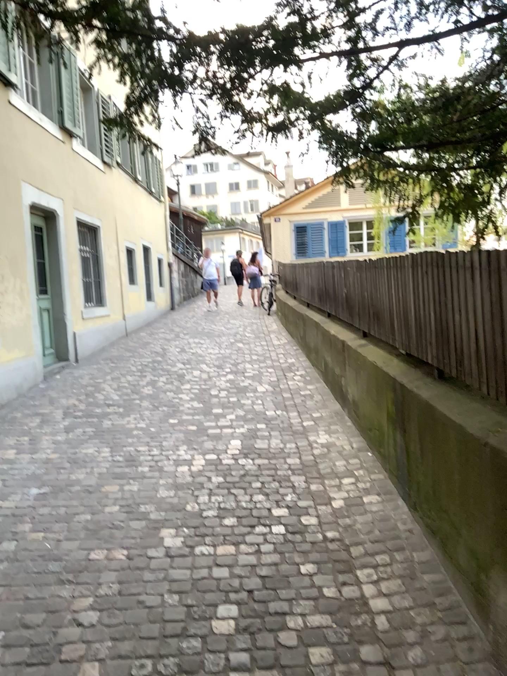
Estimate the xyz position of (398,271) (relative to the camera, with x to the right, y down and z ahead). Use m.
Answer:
(0.85, -0.38, 3.32)

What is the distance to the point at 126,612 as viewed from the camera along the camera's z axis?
93.1 inches

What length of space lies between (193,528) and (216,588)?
0.61 metres

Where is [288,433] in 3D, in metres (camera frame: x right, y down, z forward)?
(0.27, 0.80, 4.64)

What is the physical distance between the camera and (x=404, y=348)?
3.49 meters

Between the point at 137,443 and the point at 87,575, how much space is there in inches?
74.5

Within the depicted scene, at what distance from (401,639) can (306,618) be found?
1.25 ft

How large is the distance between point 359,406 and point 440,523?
1.94 m

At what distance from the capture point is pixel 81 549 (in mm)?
2877

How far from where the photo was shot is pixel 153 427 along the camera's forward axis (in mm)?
4922

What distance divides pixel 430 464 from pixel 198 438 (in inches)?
93.0

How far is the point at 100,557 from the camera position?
9.18 feet

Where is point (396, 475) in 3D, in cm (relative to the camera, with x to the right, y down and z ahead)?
(85, 84, 340)

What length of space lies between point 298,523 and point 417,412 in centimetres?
92

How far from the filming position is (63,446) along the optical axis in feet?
14.6

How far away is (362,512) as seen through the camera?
3182 millimetres

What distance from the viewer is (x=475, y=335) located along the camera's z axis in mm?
2303

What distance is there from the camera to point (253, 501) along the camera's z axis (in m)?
3.41
